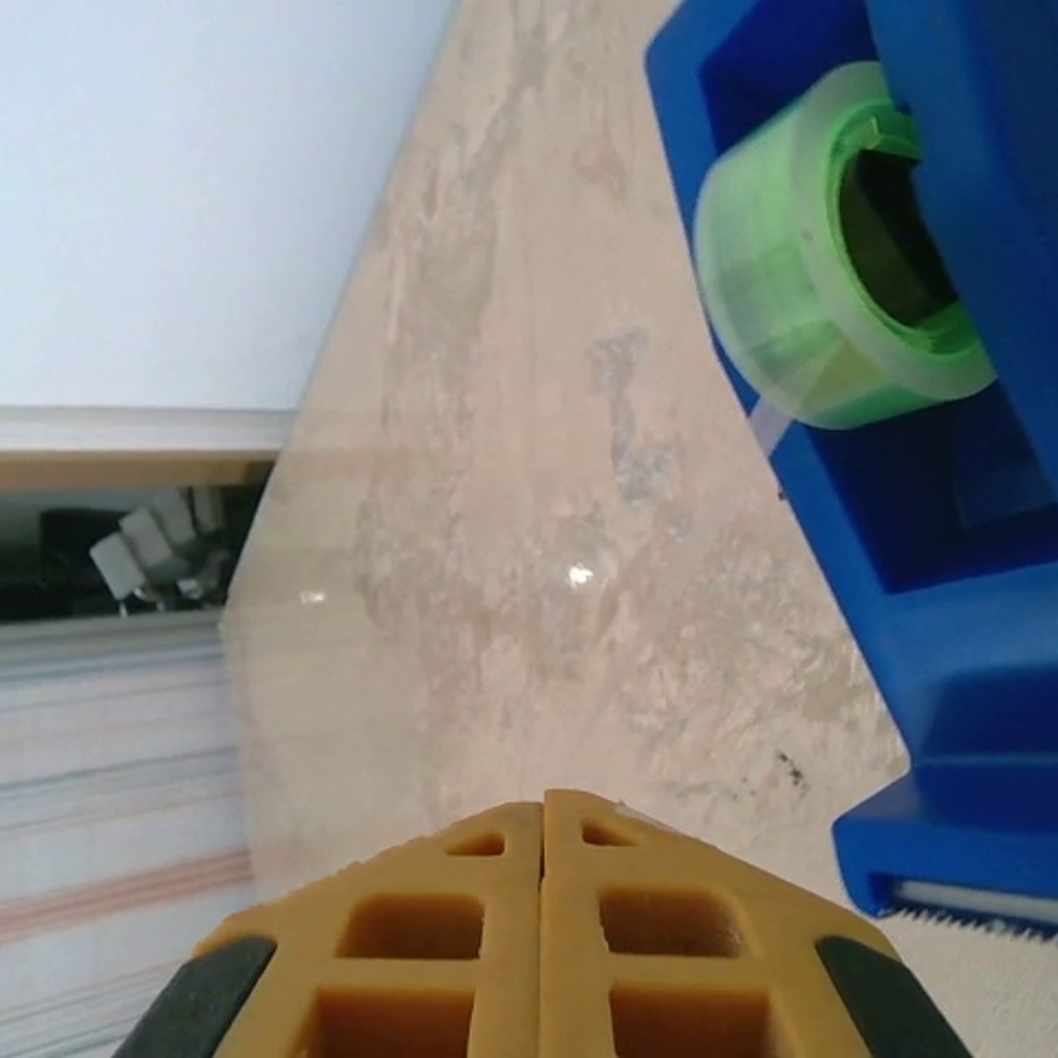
Seen from the camera, the translucent green tape roll lies at a depth of 4.1 inches.
The depth of the toothed cutter is 3.9 inches.
Measured end to end, the translucent green tape roll is approximately 1.7 inches.
Relative to the camera, the tape dispenser sits at a depth of 4.4 inches.
The width of the translucent green tape roll is 1.1 inches.
